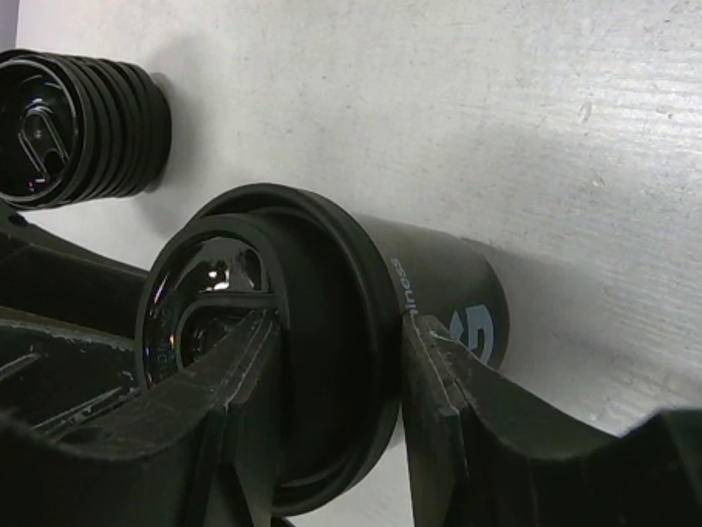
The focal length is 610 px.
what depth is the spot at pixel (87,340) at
Estimated at 18.1cm.

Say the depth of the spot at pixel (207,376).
Around 10.1cm.

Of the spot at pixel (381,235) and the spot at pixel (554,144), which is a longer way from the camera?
My answer is the spot at pixel (554,144).

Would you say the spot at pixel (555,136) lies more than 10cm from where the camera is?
Yes.

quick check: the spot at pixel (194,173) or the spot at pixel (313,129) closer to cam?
the spot at pixel (313,129)

